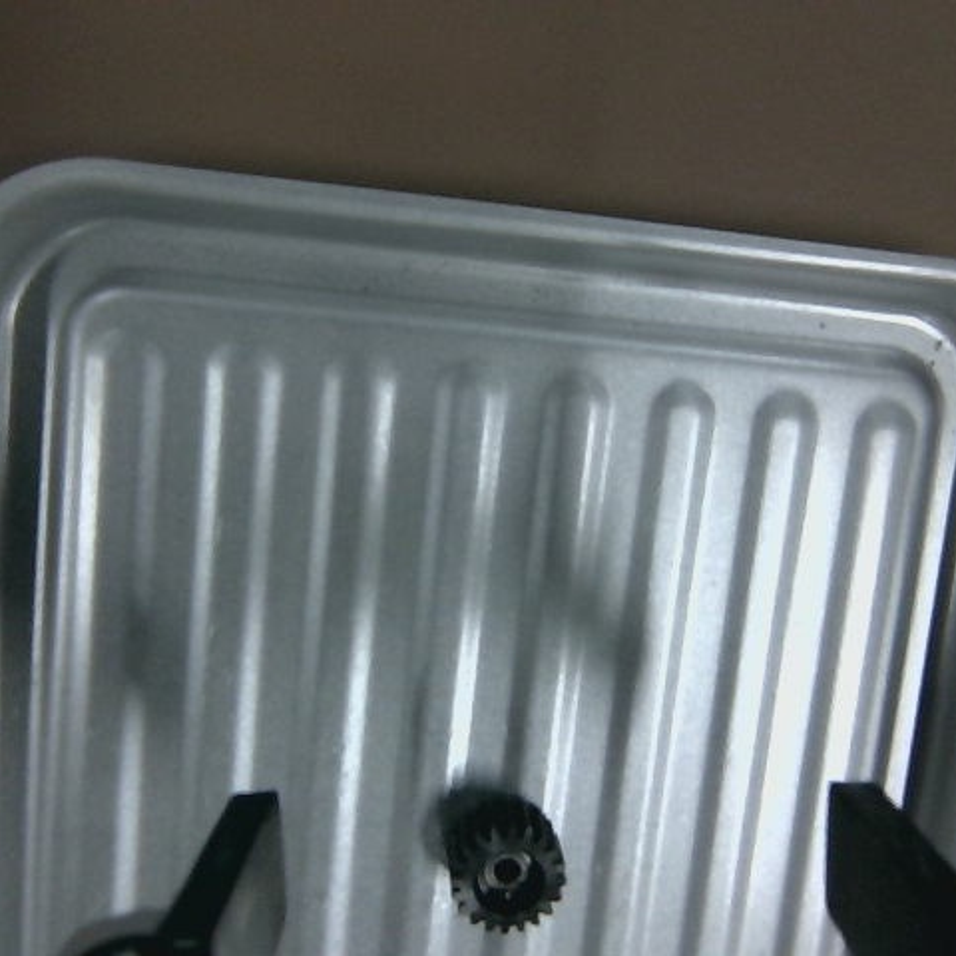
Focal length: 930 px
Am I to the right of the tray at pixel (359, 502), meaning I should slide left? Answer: Yes
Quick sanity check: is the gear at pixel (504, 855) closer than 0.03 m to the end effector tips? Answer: Yes
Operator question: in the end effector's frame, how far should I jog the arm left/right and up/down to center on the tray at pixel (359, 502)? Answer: Move 3.4 cm left and 5.1 cm up.
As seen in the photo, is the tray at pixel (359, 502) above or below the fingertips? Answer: The tray at pixel (359, 502) appears above the fingertips in the photo.
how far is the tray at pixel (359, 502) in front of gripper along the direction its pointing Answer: Around 1.7 cm forward.
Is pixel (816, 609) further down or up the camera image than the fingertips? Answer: Pixel (816, 609) is further up in the camera image.
